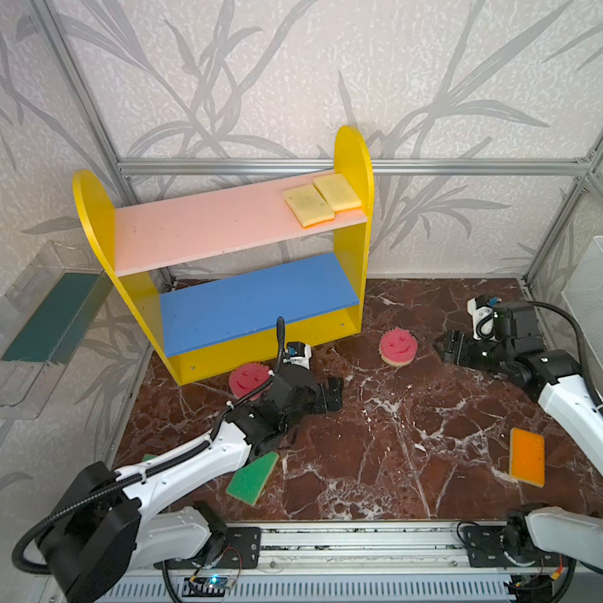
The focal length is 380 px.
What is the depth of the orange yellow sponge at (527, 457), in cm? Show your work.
Endpoints: (508, 457), (546, 457)
Physical span ≈ 8.2 cm
Apparent span = 546 − 508 = 38 px
Depth = focal length × physical span ÷ apparent span = 380 × 8.2 ÷ 38 = 82.0 cm
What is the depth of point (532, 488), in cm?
82.8
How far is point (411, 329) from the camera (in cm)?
109.9
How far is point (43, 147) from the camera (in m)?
0.749
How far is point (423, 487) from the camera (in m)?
0.829
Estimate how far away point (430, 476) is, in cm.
84.7
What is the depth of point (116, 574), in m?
0.438
